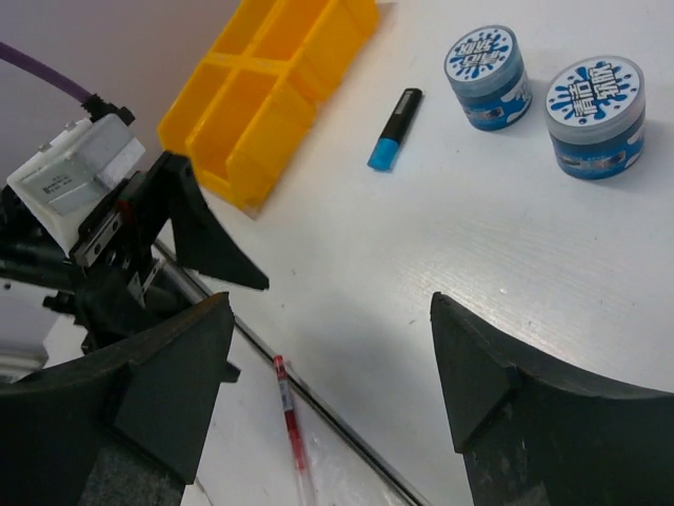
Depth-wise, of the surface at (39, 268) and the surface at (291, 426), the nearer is the surface at (39, 268).
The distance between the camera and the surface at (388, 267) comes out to 41.2 cm.
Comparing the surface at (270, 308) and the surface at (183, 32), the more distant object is the surface at (183, 32).
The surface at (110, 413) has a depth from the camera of 7.4 cm.
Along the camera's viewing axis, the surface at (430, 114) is 45.8 cm out.
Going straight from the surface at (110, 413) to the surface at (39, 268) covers 22.0 cm.
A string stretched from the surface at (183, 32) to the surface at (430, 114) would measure 50.2 cm.
